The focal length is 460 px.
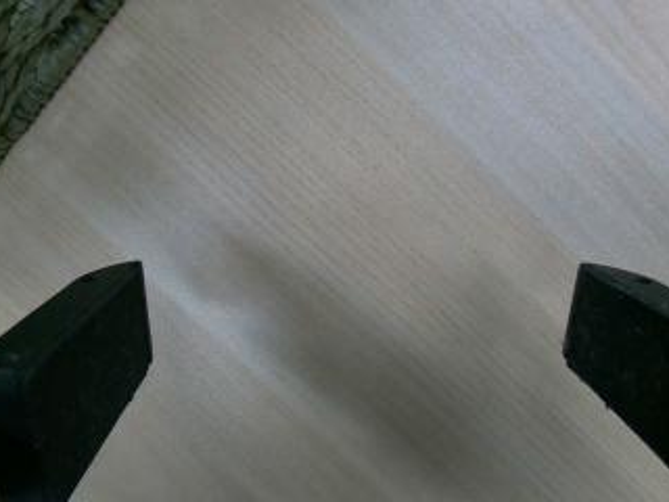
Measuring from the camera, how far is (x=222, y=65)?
0.114 m

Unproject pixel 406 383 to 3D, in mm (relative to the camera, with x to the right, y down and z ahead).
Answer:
(19, 36, 124)

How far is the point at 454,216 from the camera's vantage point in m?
0.118

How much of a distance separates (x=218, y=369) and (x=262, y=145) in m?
0.062

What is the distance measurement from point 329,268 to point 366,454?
5.3 cm

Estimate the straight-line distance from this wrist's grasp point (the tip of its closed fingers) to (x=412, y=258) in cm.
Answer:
1.8

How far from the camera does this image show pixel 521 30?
4.36 inches

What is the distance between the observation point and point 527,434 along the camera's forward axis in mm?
124

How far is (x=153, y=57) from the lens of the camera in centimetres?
11.5

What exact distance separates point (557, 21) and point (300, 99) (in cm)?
6.4

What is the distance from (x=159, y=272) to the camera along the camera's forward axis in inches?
4.82

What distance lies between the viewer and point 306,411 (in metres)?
0.126

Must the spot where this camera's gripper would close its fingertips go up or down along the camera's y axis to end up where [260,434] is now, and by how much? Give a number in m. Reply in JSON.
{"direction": "down", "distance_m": 0.045}

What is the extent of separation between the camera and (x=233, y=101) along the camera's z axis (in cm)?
11.6

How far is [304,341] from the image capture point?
4.86 inches

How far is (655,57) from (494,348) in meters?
0.081

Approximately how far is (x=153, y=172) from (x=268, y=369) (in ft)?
0.201

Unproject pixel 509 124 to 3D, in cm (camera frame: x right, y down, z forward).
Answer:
(4.3, -3.1, 11.4)

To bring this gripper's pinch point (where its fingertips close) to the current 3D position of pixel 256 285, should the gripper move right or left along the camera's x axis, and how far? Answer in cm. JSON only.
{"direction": "left", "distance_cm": 2.6}

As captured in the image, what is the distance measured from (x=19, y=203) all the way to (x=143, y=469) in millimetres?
83

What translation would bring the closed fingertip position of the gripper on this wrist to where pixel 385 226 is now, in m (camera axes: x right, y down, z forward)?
(0.009, -0.013, 0.006)

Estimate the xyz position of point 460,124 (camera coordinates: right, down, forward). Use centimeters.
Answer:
(3.2, -3.2, 11.5)
